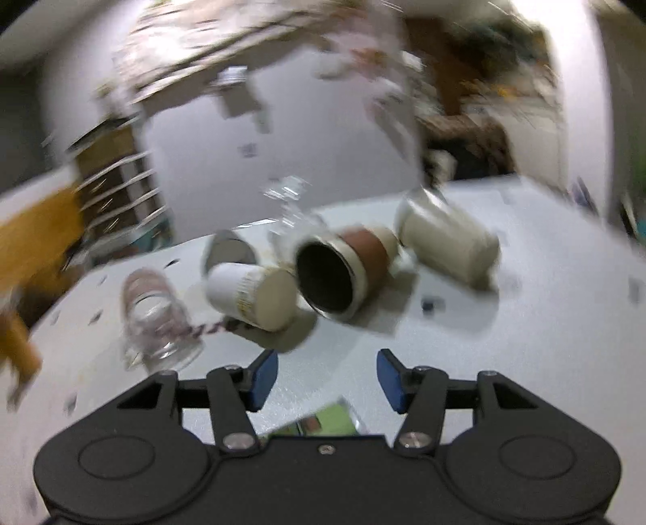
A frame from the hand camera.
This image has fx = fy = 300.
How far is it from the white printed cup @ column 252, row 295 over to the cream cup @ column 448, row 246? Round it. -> roughly 8 in
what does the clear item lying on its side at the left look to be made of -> It looks like thin transparent plastic.
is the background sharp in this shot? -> No, the background is noticeably blurry.
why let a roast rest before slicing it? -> Resting lets the juices settle so less runs out when you cut it.
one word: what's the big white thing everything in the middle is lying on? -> Table
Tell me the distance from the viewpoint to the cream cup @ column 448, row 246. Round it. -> roughly 11 in
